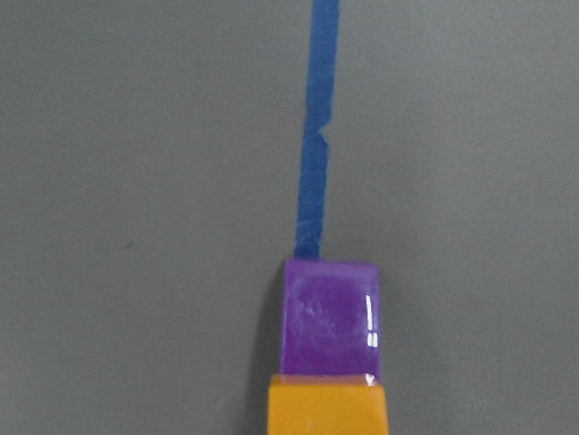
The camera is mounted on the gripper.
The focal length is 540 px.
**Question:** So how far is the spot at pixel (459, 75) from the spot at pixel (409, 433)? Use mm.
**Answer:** about 132 mm

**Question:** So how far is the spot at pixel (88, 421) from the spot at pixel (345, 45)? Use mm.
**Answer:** about 167 mm

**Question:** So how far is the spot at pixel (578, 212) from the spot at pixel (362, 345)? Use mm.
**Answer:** about 95 mm

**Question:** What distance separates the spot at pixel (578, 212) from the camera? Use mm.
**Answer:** about 200 mm

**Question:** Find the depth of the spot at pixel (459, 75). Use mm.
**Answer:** about 200 mm

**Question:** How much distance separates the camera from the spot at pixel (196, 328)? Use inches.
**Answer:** about 7.8 in

